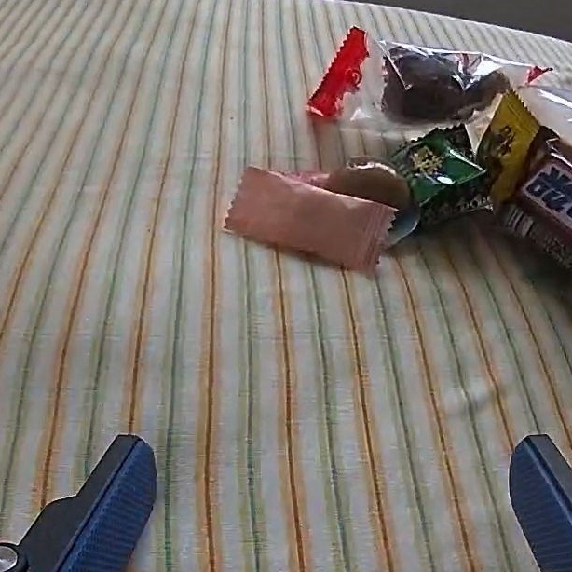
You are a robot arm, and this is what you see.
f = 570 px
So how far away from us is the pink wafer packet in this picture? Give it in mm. Estimated at 170 millimeters.
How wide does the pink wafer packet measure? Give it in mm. Around 20 millimeters across.
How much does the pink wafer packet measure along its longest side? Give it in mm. 48 millimeters end to end.
